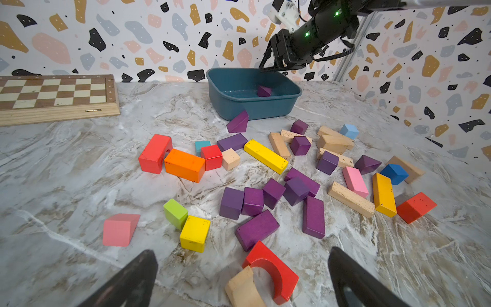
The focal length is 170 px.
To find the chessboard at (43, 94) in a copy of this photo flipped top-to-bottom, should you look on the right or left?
left
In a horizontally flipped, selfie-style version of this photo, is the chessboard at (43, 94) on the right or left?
right
